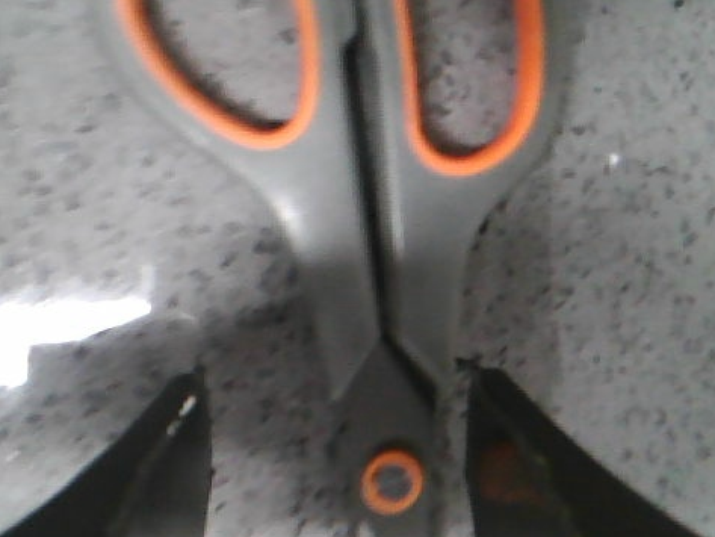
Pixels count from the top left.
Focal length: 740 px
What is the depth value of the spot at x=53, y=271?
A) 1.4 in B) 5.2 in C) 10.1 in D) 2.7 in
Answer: B
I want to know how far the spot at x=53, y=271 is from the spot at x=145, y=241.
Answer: 0.7 in
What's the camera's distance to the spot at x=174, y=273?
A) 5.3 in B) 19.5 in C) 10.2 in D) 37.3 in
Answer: A
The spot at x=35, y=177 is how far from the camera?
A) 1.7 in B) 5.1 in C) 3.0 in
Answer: B
